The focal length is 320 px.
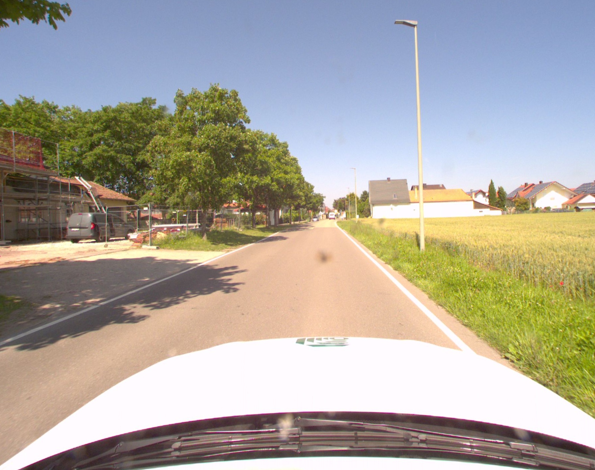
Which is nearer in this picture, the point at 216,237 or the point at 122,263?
the point at 122,263

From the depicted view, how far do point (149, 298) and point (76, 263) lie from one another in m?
5.61

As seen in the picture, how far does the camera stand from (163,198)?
135 feet

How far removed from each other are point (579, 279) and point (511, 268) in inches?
75.0

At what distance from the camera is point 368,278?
24.9 feet

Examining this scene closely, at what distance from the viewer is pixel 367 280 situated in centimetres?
732

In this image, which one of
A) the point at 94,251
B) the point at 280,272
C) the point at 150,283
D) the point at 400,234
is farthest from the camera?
the point at 400,234

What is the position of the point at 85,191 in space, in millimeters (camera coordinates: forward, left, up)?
(29174, 18173, 3818)

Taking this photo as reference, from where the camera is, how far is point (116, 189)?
128ft

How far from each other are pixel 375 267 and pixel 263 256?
488cm

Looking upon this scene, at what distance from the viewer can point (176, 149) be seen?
16.5 metres

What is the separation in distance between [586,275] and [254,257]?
9511mm

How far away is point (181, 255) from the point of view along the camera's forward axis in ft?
43.2

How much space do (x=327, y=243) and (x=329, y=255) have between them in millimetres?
5353

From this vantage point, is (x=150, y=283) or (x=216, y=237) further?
(x=216, y=237)

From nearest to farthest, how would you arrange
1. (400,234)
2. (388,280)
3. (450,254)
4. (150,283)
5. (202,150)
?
(388,280) → (150,283) → (450,254) → (202,150) → (400,234)

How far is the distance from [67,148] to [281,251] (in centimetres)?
3326

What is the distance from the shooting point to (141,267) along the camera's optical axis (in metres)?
10.3

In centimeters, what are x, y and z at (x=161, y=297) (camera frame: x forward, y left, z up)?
(657, 261, -118)

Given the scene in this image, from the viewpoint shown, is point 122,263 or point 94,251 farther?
point 94,251

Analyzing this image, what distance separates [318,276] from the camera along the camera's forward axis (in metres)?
8.08

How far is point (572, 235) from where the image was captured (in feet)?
39.1

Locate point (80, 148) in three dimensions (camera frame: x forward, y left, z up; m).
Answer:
(37.58, 24.19, 9.75)
